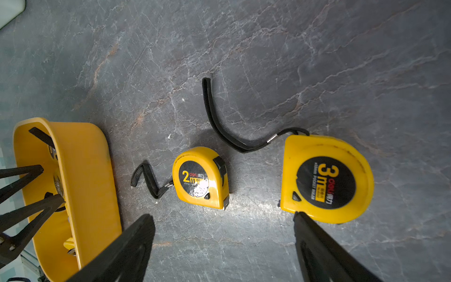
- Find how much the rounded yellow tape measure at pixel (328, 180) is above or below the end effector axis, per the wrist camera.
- 1.4 cm up relative to the gripper axis.
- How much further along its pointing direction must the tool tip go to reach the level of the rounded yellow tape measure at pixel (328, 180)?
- Close to 2.3 cm.
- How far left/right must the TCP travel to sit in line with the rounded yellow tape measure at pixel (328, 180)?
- About 7.2 cm to the right, I think.
